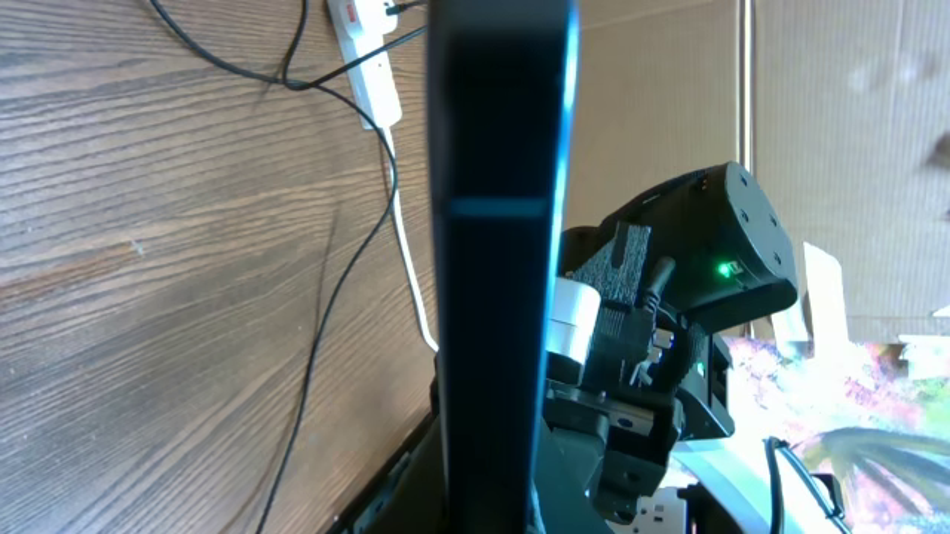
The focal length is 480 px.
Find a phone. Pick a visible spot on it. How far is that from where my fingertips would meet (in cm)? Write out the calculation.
Where the fingertips would meet: pixel (471, 438), depth ≈ 9.5 cm
Phone: pixel (498, 223), depth ≈ 4.5 cm
Forward = object depth - fingertip depth = 4.5 - 9.5 = -5.0 cm
Right of the fingertips ≈ 0.3 cm
Down from the fingertips ≈ -3.8 cm
Straight-line distance = √(forward² + right² + down²) = √((-5.0)² + 0.3² + (-3.8)²) = 6.3 cm
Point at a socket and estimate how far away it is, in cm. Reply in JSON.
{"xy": [364, 30], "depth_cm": 52.6}
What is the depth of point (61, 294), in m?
0.317
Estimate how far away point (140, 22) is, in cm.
36.4
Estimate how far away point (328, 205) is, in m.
0.541
